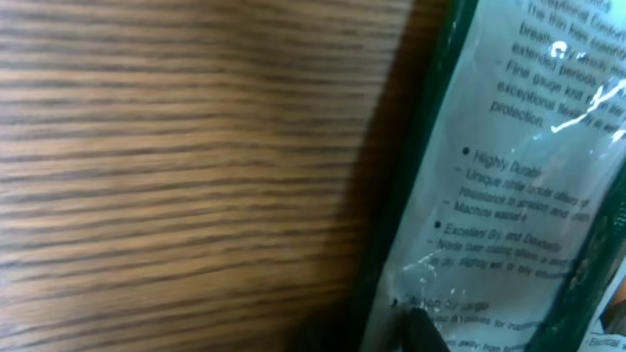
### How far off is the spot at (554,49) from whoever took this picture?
That's 8.4 centimeters.

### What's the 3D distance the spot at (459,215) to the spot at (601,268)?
They're about 4.7 centimeters apart.

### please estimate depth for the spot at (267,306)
The spot at (267,306) sits about 9.3 centimeters away.

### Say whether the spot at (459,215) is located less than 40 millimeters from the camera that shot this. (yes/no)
no

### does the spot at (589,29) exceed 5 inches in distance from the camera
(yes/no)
no

